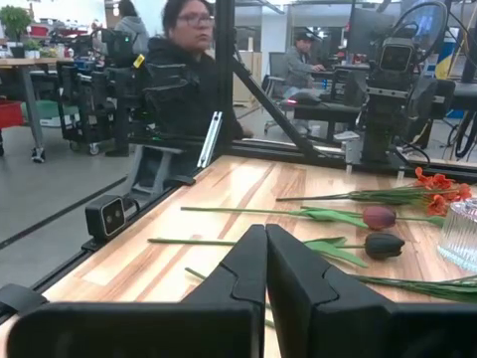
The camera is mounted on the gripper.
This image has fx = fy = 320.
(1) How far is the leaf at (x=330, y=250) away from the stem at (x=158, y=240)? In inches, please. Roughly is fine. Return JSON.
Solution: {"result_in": 9}
